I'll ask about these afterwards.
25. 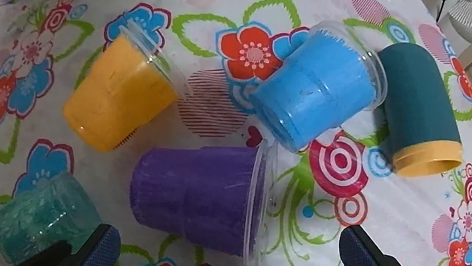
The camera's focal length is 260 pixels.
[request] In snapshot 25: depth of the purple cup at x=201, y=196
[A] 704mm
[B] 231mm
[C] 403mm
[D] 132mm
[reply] D
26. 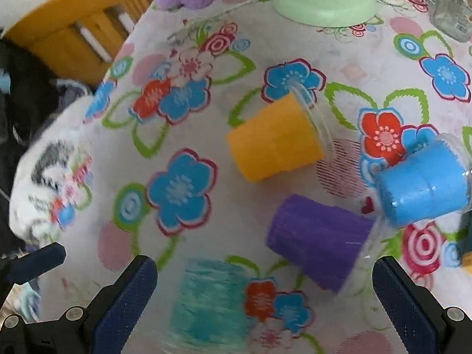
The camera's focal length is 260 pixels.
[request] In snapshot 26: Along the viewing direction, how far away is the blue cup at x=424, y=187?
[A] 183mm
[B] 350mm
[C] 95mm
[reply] A
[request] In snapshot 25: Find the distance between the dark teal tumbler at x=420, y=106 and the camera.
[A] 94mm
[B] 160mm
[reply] B
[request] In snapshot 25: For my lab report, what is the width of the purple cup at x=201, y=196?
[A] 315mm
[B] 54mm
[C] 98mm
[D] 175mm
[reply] B
